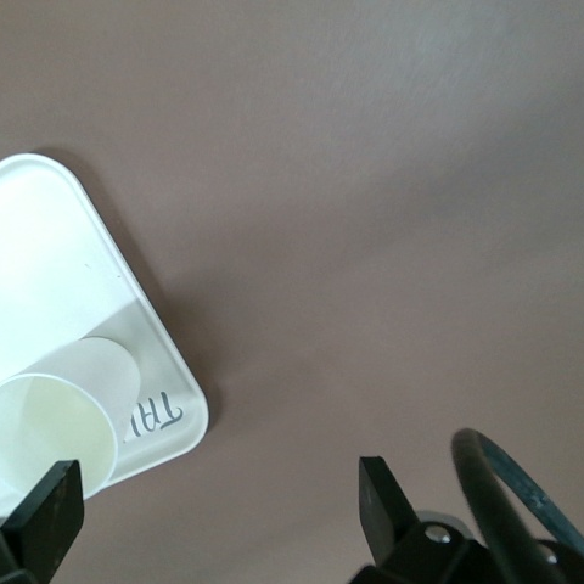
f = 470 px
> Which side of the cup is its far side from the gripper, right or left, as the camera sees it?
left
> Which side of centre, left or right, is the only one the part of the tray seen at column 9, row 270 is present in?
left
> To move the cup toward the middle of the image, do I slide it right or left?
right
